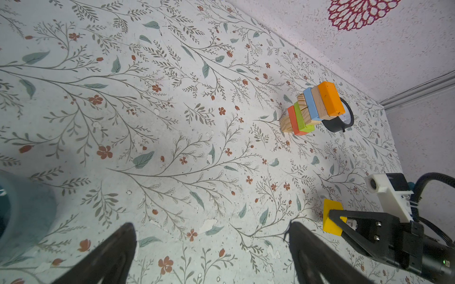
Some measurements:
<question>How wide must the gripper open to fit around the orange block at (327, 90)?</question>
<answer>3.0 cm</answer>
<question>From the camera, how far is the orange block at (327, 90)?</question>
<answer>28.2 cm</answer>
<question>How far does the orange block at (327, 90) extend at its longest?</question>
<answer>6.2 cm</answer>
